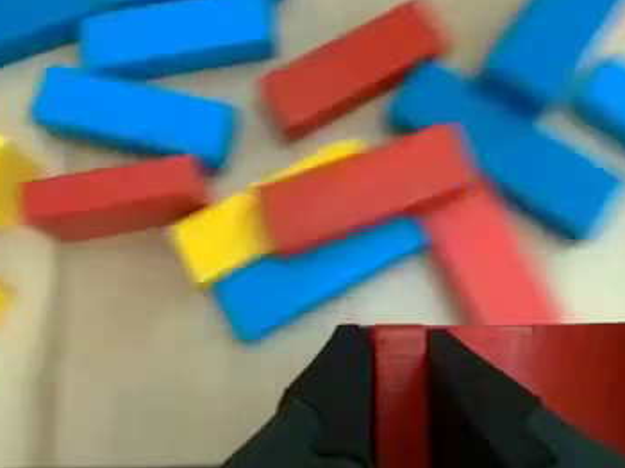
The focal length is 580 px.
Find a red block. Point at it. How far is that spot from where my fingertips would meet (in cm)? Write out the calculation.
Where the fingertips would meet: at (404, 348), depth ~ 10.9 cm
Red block: at (352, 68), depth ~ 22.4 cm
Forward = object depth - fingertip depth = 22.4 - 10.9 = 11.5 cm
Right of the fingertips ~ -0.9 cm
Down from the fingertips ~ -8.9 cm
Total distance = sqrt(forward**2 + right**2 + down**2) = sqrt(11.5**2 + (-0.9)**2 + (-8.9)**2) = 14.6 cm
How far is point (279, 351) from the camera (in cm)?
21.2
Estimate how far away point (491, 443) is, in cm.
6.4
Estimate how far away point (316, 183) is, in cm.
20.0
